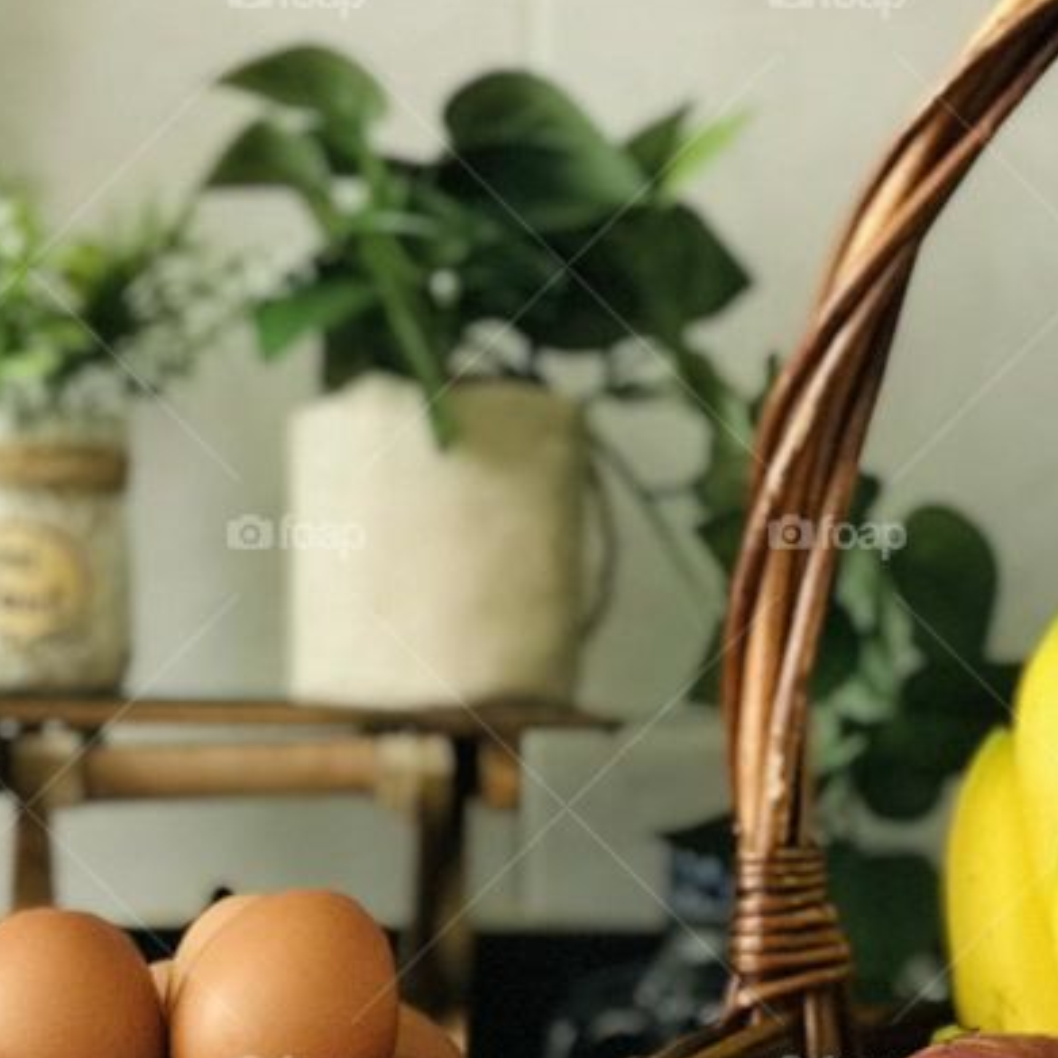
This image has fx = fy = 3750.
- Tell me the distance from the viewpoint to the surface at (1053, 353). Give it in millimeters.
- 1000 mm.
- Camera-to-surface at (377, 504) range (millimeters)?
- 921 mm.
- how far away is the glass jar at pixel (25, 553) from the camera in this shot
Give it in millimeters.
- 934 mm.
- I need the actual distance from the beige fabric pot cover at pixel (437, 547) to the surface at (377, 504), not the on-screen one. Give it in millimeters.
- 18 mm.
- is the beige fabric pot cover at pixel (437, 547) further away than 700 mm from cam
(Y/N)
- Y.
